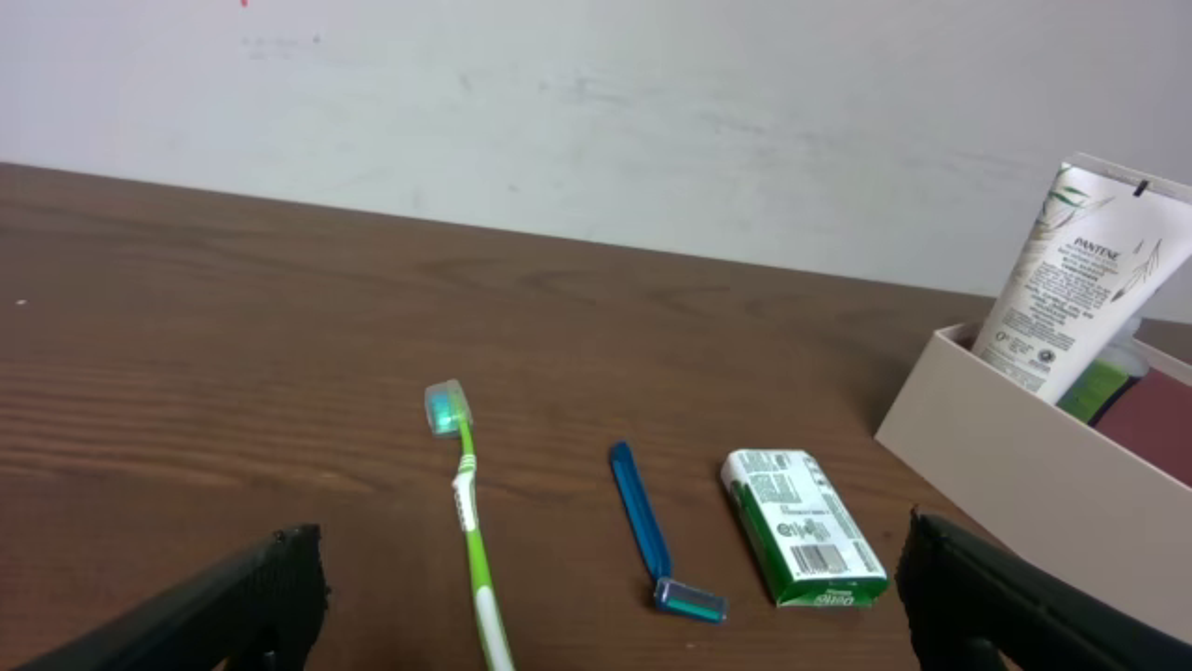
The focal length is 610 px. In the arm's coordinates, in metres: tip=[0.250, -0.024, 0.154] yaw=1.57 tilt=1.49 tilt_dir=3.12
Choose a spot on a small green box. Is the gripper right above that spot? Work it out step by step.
Small green box: pixel (822, 567)
Going straight down, the gripper lands: below the picture
Gap right in the picture ≈ 0.139 m
Gap up in the picture ≈ 0.124 m
Picture right, in the arm's axes = (cos(yaw), sin(yaw)) = (cos(1.57), sin(1.57)) = (0.001, 1.000)
Picture up, in the arm's axes = (-sin(yaw), cos(yaw)) = (-1.000, 0.001)
Move = gap right · picture right + gap up · picture up = 0.139 · (0.001, 1.000) + 0.124 · (-1.000, 0.001) = (-0.124, 0.139) m
Goal = tip + move = (0.250, -0.024) + (-0.124, 0.139) = (0.126, 0.115) m
Length of the move = √((-0.124)² + 0.139²) = 0.186 m
Lined up (within 0.02 m)? 0.186 ≥ 0.02, so no
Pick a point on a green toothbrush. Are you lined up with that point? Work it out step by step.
Green toothbrush: pixel (449, 416)
Going straight down, the gripper lands: below the picture
Gap right in the picture ≈ -0.053 m
Gap up in the picture ≈ 0.206 m
Picture right, in the arm's axes = (cos(yaw), sin(yaw)) = (cos(1.57), sin(1.57)) = (0.001, 1.000)
Picture up, in the arm's axes = (-sin(yaw), cos(yaw)) = (-1.000, 0.001)
Move = gap right · picture right + gap up · picture up = -0.053 · (0.001, 1.000) + 0.206 · (-1.000, 0.001) = (-0.206, -0.053) m
Goal = tip + move = (0.250, -0.024) + (-0.206, -0.053) = (0.044, -0.077) m
Length of the move = √((-0.206)² + (-0.053)²) = 0.213 m
Lined up (within 0.02 m)? 0.213 ≥ 0.02, so no
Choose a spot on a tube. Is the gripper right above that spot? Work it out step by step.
Tube: pixel (1107, 248)
Going straight down, the gripper lands: below the picture
Gap right in the picture ≈ 0.262 m
Gap up in the picture ≈ 0.222 m
Picture right, in the arm's axes = (cos(yaw), sin(yaw)) = (cos(1.57), sin(1.57)) = (0.001, 1.000)
Picture up, in the arm's axes = (-sin(yaw), cos(yaw)) = (-1.000, 0.001)
Move = gap right · picture right + gap up · picture up = 0.262 · (0.001, 1.000) + 0.222 · (-1.000, 0.001) = (-0.222, 0.262) m
Goal = tip + move = (0.250, -0.024) + (-0.222, 0.262) = (0.028, 0.238) m
Length of the move = √((-0.222)² + 0.262²) = 0.343 m
Lined up (within 0.02 m)? 0.343 ≥ 0.02, so no
